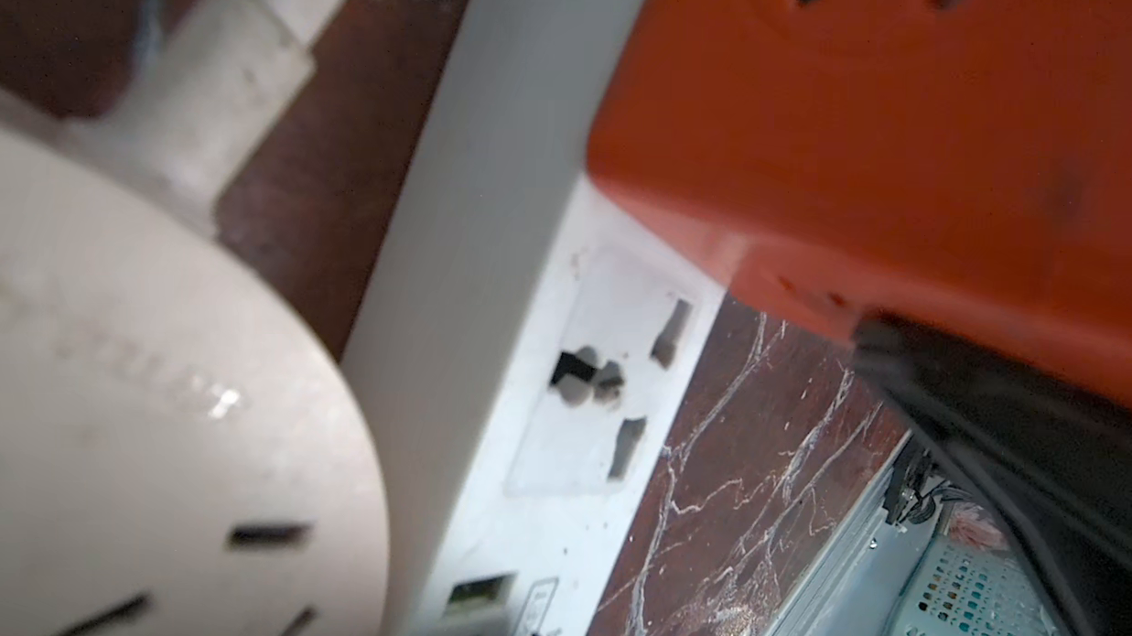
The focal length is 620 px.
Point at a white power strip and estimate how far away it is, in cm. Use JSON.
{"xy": [534, 324], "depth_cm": 7.4}
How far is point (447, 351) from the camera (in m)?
0.079
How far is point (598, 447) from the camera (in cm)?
9.3
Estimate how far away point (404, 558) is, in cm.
7.7
